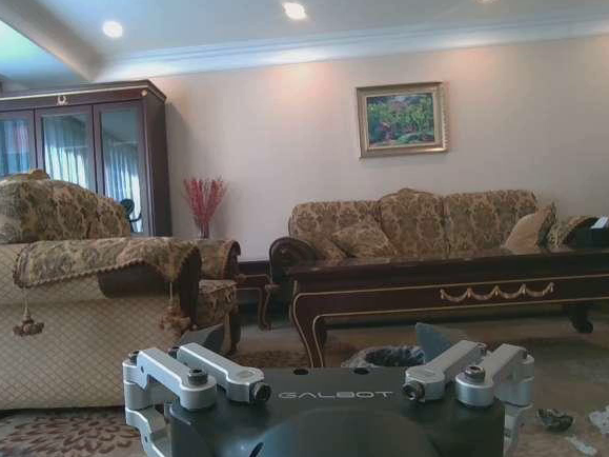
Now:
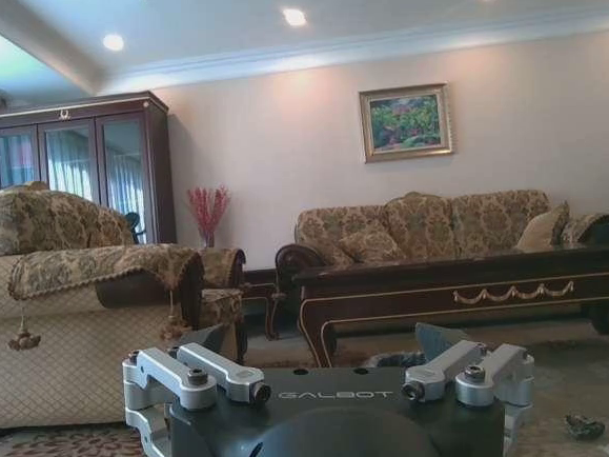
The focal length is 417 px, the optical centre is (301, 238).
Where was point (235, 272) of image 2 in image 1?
[230, 263]
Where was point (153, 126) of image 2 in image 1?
[150, 115]
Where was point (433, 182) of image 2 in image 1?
[426, 179]
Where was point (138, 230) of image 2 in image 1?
[132, 216]
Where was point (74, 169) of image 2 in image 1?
[70, 155]
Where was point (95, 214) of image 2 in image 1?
[94, 203]
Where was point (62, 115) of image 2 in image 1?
[59, 101]
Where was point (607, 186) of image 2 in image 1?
[594, 189]
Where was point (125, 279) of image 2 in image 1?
[127, 271]
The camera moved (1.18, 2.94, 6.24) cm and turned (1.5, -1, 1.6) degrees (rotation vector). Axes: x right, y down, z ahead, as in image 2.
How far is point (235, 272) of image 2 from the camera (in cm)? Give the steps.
Match in image 1: (230, 263)
Lens distortion: small
Corrected for the turn = (230, 263) rotated by (-1.5, 1, -1.6) degrees = (238, 276)
Parallax in y = 276 − 272 = 4 px, too small to triangulate
Depth ≈ 233.9 cm
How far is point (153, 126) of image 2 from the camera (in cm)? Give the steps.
Match in image 1: (150, 115)
Lens distortion: small
Corrected for the turn = (150, 115) rotated by (-1.5, 1, -1.6) degrees = (156, 132)
Parallax in y = 132 − 126 = 6 px, too small to triangulate
Depth ≈ 355.5 cm
